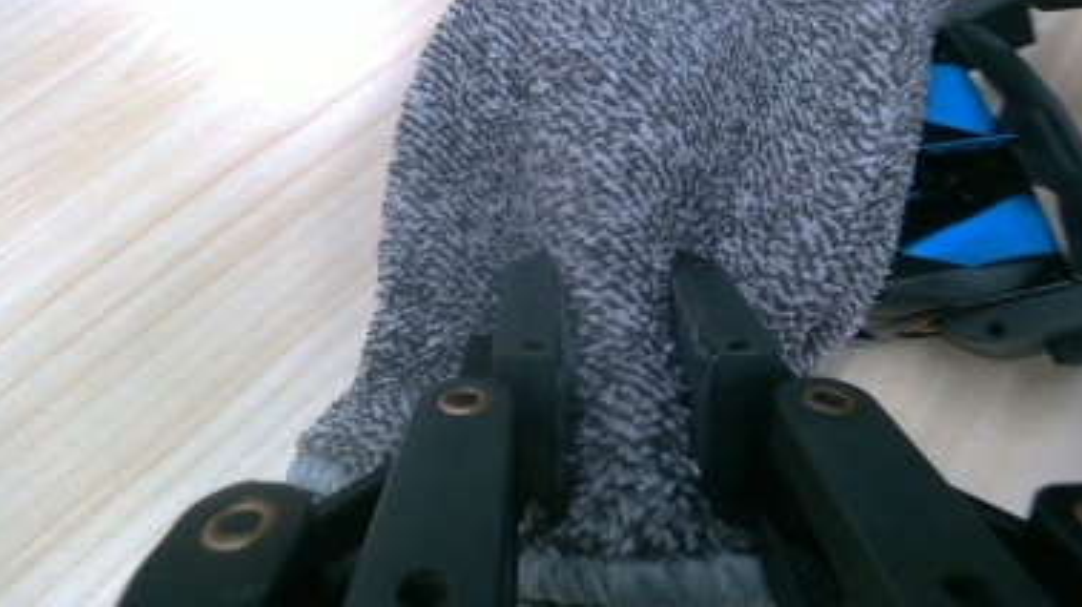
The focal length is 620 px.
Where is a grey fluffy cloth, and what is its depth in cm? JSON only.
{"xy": [665, 98], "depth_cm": 9.8}
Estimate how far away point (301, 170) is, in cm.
17.0
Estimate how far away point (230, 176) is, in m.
0.17
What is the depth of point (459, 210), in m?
0.11
